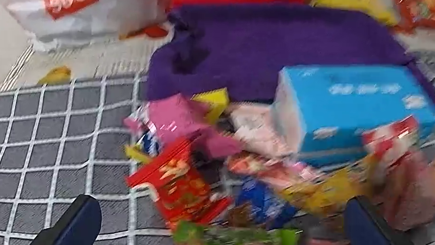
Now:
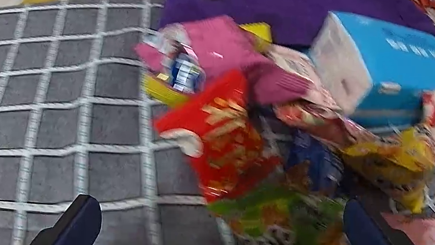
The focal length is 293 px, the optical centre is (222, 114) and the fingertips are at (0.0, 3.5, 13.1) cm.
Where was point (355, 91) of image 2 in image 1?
[297, 138]
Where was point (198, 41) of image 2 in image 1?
[157, 117]
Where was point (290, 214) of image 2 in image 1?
[203, 241]
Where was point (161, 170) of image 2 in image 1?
[141, 211]
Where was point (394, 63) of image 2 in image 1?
[333, 109]
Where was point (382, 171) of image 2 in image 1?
[308, 207]
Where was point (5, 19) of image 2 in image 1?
[27, 98]
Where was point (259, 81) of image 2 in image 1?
[207, 142]
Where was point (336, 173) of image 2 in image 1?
[275, 208]
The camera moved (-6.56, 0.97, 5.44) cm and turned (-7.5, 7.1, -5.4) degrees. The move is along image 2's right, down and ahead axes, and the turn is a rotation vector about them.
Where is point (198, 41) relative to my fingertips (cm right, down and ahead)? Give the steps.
Same point in image 1: (157, 117)
Lens distortion: small
Corrected for the turn = (157, 117) rotated by (7.5, -7.1, 5.4) degrees = (119, 70)
Shift in x = 119 − 198 = -79 px
Pixels from centre = 119 − 222 = -103 px
Depth = (focal length × move right − pixels from centre × move ahead) / shift = (293 × (-6.56) − (-103) × 5.44) / (-79) = (-1922.08 − (-560.32)) / (-79) = -1361.76 / (-79) = 17.2 cm
Right of the camera = (x − centre x) × depth / focal length = (198 − 222) × 17.2 / 293 = -1.4 cm
Down from the camera = (y − centre y) × depth / focal length = (41 − 114) × 17.2 / 293 = -4.3 cm
Offset = (right, down, depth) − fingertips = (-1.4, -4.3, 17.2) − (0.0, 3.5, 13.1) = (-1.4, -7.8, 4.1) cm
Would closing now pinch that exact spot? no
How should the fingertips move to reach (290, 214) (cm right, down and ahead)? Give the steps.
Same point in image 1: (203, 241)
Lens distortion: noticeable, but triangulation still works here
Corrected for the turn = (203, 241) rotated by (7.5, -7.1, 5.4) degrees = (158, 196)
Shift in x = 158 − 290 = -132 px
Pixels from centre = 158 − 222 = -64 px
Depth = (focal length × move right − pixels from centre × move ahead) / shift = (293 × (-6.56) − (-64) × 5.44) / (-132) = (-1922.08 − (-348.16)) / (-132) = -1573.92 / (-132) = 11.9 cm
Right of the camera ≈ 2.9 cm
Down from the camera ≈ 4.3 cm
Offset = (right, down, depth) − fingertips = (2.9, 4.3, 11.9) − (0.0, 3.5, 13.1) = (2.9, 0.8, -1.2) cm
Would closing now pinch that exact spot? maybe
